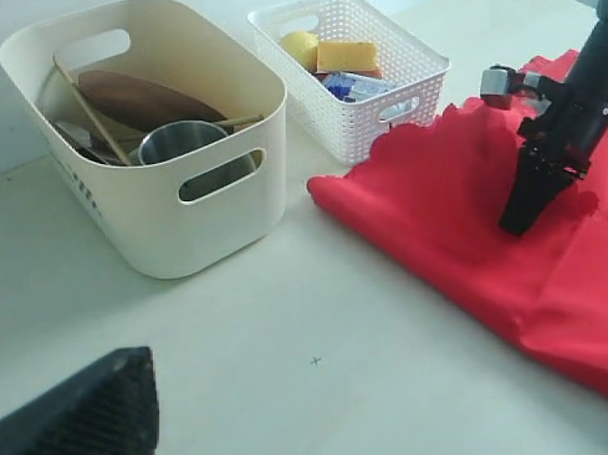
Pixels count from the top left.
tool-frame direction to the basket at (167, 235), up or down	down
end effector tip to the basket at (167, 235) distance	416 mm
